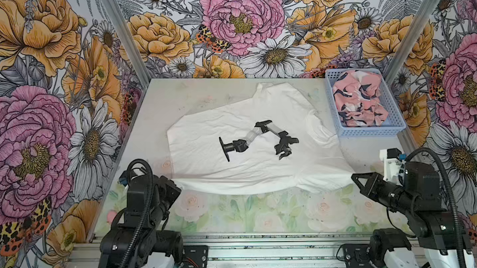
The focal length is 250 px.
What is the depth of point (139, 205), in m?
0.512
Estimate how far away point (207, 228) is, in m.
0.815
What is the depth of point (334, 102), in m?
1.053
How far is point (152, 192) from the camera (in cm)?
51.1
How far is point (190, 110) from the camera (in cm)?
112.1
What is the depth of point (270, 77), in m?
1.273
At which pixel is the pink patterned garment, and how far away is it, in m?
(357, 93), 1.112 m
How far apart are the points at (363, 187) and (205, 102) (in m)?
0.750
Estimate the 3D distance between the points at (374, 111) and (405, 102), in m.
0.180
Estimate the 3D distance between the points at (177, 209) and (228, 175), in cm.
20.3
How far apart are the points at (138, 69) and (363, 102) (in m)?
1.034
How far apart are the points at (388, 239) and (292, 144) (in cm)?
43.2
